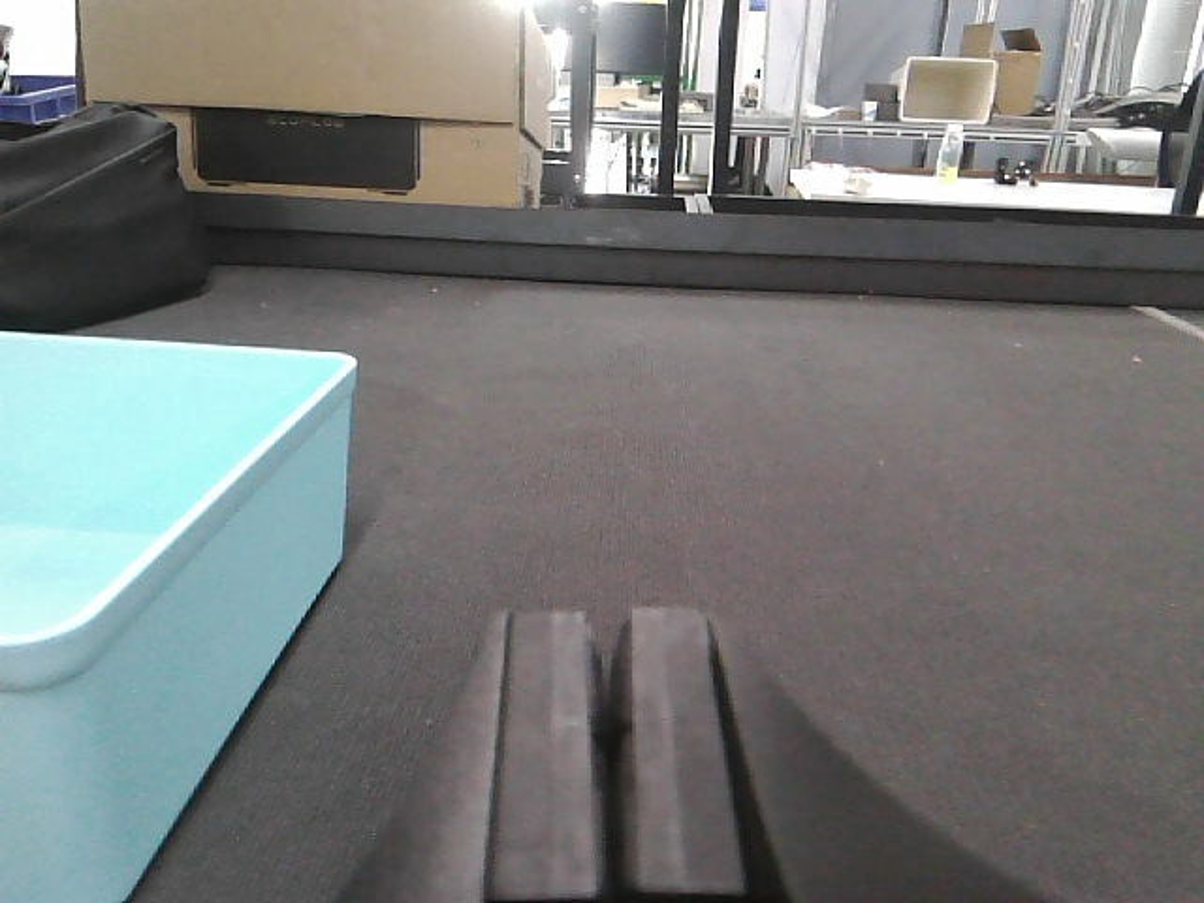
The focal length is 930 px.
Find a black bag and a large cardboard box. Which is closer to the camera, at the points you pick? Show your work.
Black bag: at (102, 236), depth ≈ 82.1 cm
Large cardboard box: at (465, 61), depth ≈ 100.5 cm
Compare the depths: 82.1 < 100.5
Closer: black bag
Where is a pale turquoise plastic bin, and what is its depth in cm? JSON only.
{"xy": [174, 475], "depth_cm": 45.2}
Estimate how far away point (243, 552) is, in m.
0.327
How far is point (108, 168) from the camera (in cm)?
82.9
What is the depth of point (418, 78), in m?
1.007
